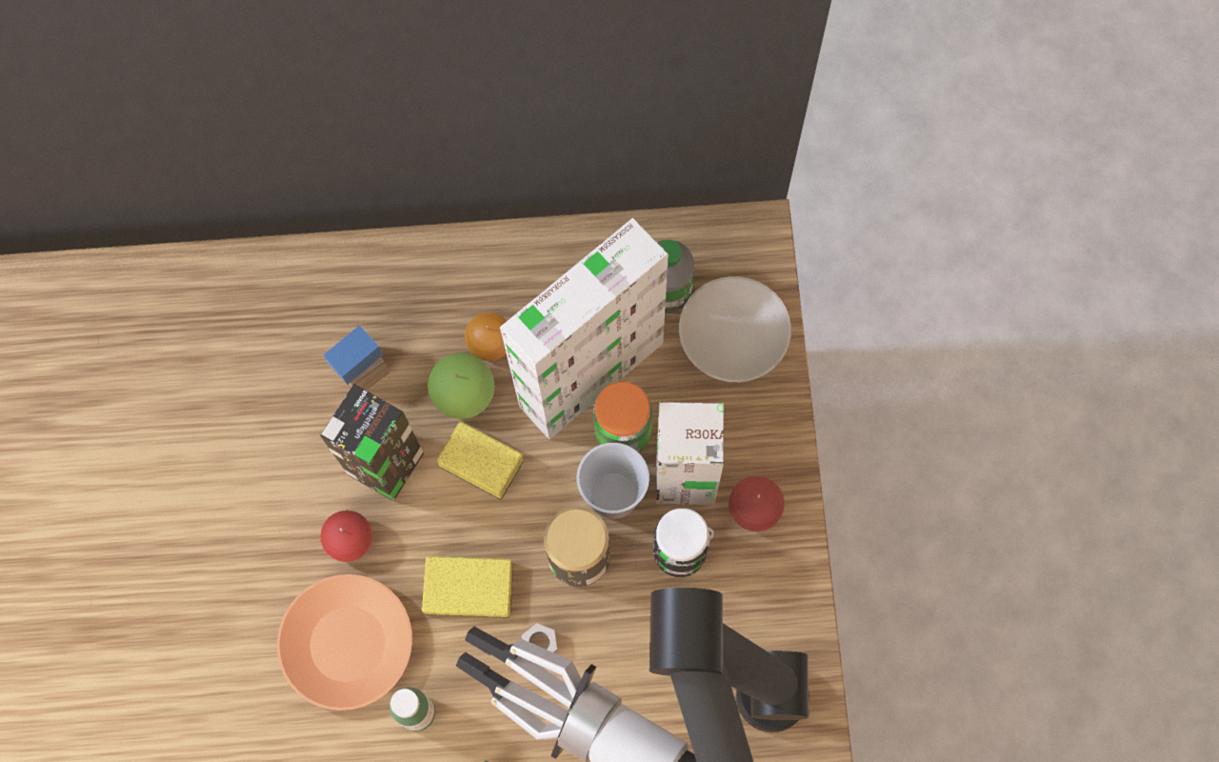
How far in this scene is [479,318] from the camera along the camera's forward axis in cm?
192.4

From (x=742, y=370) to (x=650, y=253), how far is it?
314 millimetres

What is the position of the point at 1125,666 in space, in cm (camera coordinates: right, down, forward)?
(86.7, 48.0, 264.4)

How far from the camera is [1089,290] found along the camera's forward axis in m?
2.845

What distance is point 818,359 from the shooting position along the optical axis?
9.230 feet

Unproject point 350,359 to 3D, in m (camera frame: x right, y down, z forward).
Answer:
(-0.309, -0.026, 1.877)

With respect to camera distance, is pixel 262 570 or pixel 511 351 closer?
pixel 511 351

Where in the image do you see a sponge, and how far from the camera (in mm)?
[468,587], 1851 mm

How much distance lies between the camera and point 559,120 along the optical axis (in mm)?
1859

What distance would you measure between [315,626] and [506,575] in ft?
0.767

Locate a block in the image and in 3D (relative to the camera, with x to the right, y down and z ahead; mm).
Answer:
[352,354], at (-307, -31, 1878)

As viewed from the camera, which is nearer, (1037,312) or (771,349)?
(771,349)

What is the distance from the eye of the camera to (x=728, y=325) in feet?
6.448

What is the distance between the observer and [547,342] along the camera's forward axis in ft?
5.415

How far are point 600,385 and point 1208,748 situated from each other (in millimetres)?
1363

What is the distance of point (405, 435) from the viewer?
180.7 cm

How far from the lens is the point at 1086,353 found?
9.217ft

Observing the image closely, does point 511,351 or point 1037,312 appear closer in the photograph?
point 511,351

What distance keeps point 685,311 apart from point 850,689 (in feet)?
3.186
